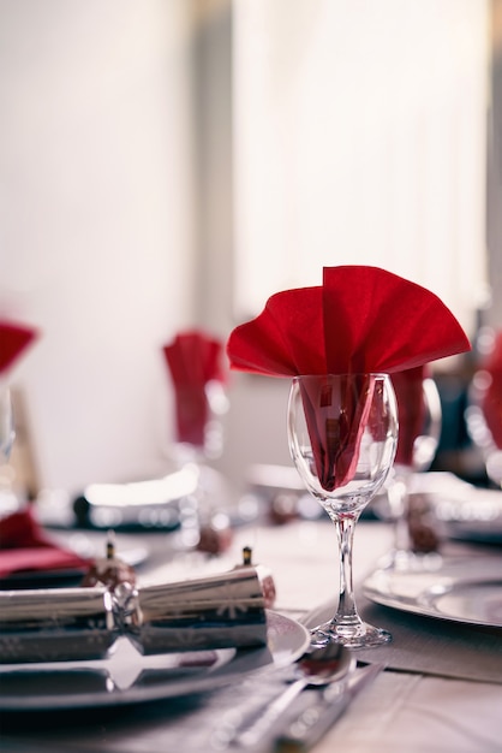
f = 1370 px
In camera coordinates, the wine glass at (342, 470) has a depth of 93 centimeters.
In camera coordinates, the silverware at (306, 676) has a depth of 81 centimeters.
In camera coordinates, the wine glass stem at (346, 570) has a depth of 95 centimeters.
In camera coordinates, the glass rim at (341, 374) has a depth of 94 centimeters.
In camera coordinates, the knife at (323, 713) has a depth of 76 centimeters.
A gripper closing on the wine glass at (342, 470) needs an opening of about 6 centimeters.
